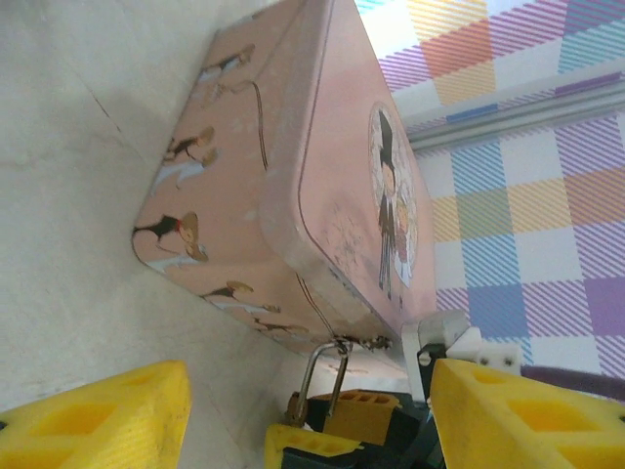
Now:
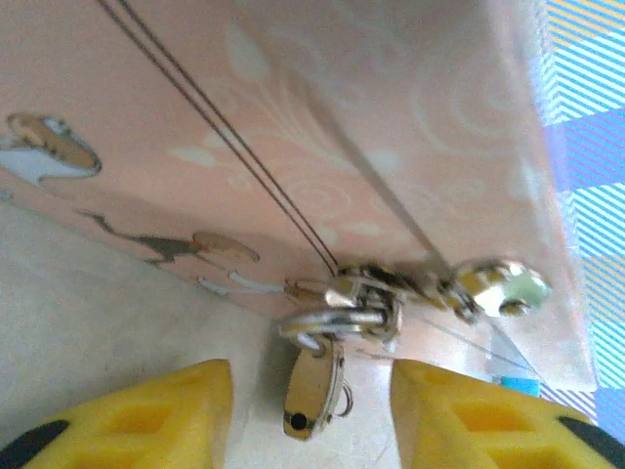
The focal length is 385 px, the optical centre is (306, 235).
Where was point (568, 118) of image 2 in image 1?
[475, 286]
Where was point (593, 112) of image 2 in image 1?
[490, 285]
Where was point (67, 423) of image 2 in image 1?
on the gripper
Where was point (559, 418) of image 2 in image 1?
on the gripper
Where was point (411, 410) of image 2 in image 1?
on the gripper
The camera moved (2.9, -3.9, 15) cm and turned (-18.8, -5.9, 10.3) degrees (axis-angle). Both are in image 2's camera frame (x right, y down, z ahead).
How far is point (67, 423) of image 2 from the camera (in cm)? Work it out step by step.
In image 1: it moves with the camera, so can't triangulate
Depth by eye ~ 6.3 cm
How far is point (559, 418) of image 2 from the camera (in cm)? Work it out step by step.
In image 1: it moves with the camera, so can't triangulate
Depth by eye ~ 6.3 cm
